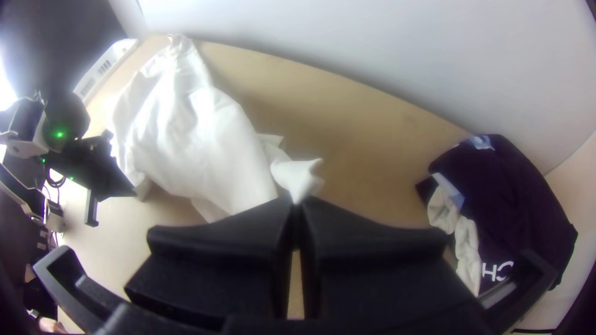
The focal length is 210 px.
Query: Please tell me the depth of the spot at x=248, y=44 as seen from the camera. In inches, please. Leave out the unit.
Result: 24.2
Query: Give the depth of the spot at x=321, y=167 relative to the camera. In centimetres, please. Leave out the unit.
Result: 31.4
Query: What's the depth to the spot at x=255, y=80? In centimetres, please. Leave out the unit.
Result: 41.2
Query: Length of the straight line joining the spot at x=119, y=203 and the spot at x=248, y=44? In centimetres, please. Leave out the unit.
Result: 56.9
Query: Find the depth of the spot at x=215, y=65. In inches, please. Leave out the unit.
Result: 17.7
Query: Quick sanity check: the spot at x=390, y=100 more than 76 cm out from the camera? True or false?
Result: false
